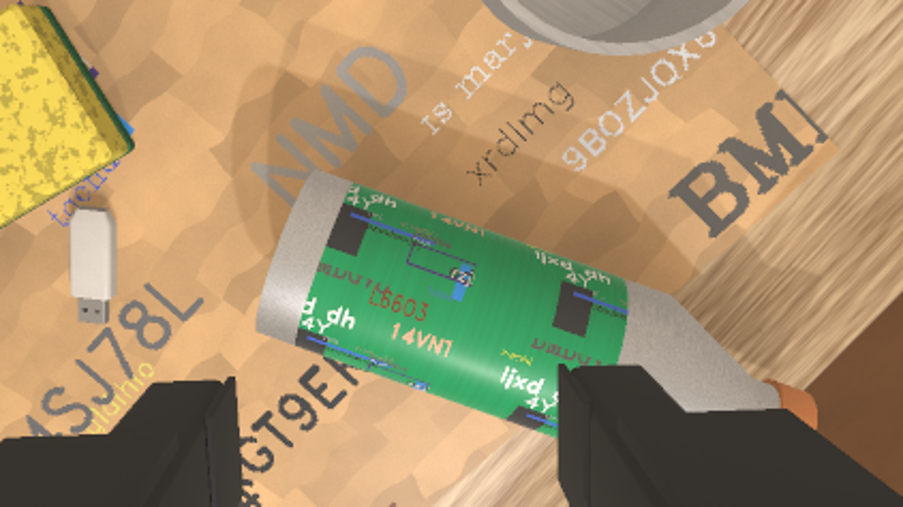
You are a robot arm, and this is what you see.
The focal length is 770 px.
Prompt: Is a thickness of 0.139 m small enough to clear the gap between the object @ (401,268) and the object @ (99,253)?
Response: No

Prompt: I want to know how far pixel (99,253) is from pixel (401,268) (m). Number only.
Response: 0.140

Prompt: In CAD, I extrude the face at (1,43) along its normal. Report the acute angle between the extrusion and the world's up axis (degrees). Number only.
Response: 0

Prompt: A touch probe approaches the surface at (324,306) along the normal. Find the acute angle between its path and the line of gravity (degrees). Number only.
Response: 6

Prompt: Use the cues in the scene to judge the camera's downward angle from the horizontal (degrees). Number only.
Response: 73

